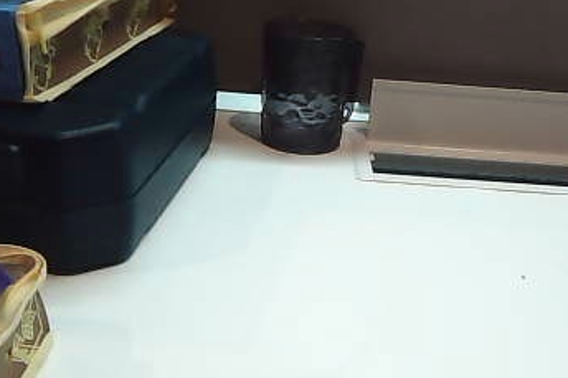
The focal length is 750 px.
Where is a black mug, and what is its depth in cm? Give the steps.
Location: (311, 58)
Endpoints: (306, 152), (315, 20)
Span in the image = sqrt((315 - 306)^2 + (152 - 20)^2) = 132 px
Actual span ≈ 11.2 cm
Distance = focal length * actual span / span in the image = 750 * 11.2 / 132 = 63.6 cm
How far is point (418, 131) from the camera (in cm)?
69.9
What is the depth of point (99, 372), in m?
0.37
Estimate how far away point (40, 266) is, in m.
0.36
